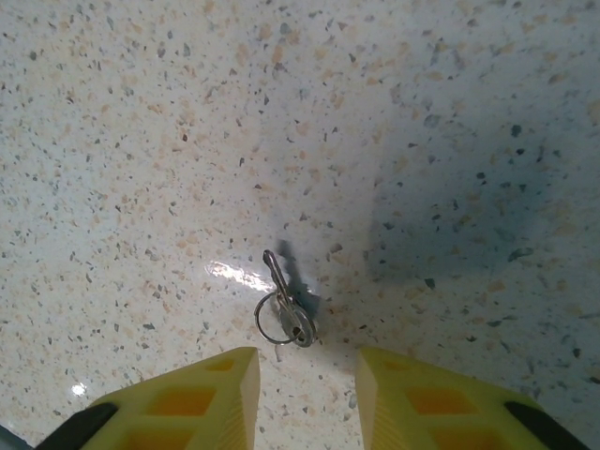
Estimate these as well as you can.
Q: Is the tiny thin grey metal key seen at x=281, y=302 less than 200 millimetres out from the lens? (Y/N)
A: Y.
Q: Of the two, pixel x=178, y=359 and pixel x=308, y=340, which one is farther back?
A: Pixel x=178, y=359.
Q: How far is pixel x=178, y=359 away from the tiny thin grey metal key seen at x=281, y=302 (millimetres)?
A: 52 millimetres.
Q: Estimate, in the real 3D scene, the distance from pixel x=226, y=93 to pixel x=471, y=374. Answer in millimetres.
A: 102 millimetres.
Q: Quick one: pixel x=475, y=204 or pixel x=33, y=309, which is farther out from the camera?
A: Pixel x=33, y=309.
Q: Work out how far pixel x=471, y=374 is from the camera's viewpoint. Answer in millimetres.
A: 93 millimetres.
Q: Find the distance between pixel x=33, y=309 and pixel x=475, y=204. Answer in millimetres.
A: 188 millimetres.
